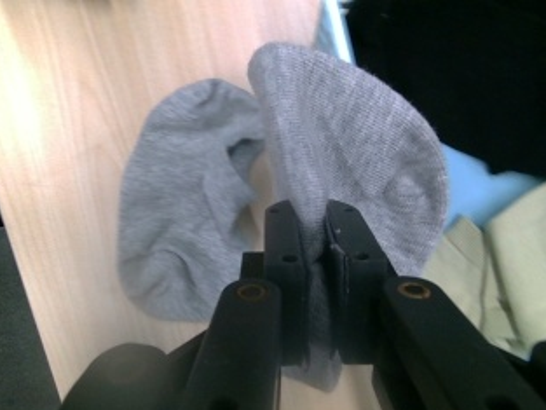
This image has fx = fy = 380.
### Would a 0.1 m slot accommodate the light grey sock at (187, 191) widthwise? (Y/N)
Y.

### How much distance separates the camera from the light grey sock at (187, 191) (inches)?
8.6

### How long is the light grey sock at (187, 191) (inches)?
5.6

